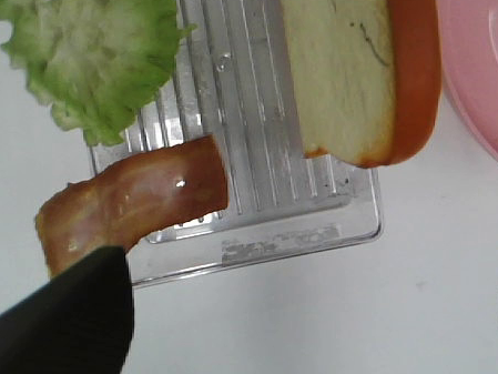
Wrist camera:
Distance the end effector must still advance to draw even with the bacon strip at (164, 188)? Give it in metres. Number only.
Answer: 0.168
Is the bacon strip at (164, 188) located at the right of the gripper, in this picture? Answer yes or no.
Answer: No.
